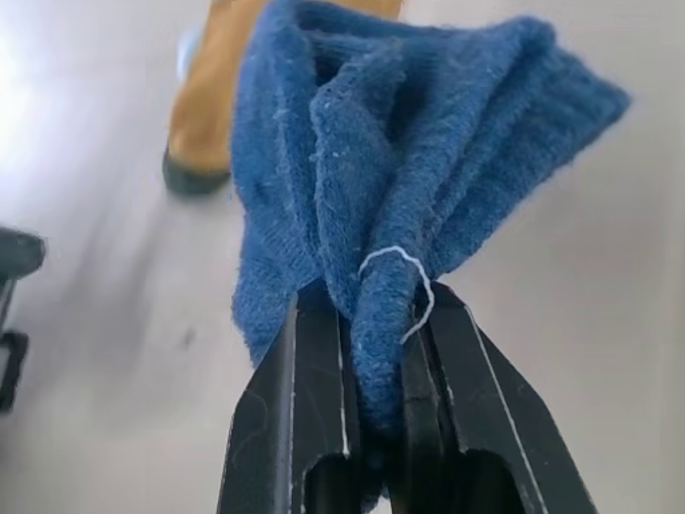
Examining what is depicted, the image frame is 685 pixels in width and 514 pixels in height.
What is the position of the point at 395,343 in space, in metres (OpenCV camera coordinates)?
(0.007, 0.011, 0.067)

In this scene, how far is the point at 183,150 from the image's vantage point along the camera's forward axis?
1.078ft

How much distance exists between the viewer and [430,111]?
0.090 m

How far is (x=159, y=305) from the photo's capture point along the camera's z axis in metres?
0.321

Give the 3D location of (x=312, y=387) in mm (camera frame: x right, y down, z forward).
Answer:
(-4, 15, 62)

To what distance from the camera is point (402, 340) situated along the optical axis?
0.069m

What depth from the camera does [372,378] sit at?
6.6cm

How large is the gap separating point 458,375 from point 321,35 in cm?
7.5

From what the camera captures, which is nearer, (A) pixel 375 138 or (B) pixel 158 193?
(A) pixel 375 138

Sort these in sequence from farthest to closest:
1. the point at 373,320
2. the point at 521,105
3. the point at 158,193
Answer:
the point at 158,193, the point at 521,105, the point at 373,320

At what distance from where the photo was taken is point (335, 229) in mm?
75

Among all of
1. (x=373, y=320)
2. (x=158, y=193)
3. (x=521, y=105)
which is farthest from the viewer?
(x=158, y=193)

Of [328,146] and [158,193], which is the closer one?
[328,146]

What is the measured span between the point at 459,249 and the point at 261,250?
0.136 feet

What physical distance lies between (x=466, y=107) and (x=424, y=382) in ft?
0.150

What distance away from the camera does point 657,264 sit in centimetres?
20.5

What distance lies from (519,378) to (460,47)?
0.201ft

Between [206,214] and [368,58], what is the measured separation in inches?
9.88

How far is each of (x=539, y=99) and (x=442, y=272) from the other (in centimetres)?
3.4

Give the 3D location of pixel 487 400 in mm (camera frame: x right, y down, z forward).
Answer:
(17, 17, 63)

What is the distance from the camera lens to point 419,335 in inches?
2.81

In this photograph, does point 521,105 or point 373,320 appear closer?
point 373,320

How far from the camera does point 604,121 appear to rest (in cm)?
8.9
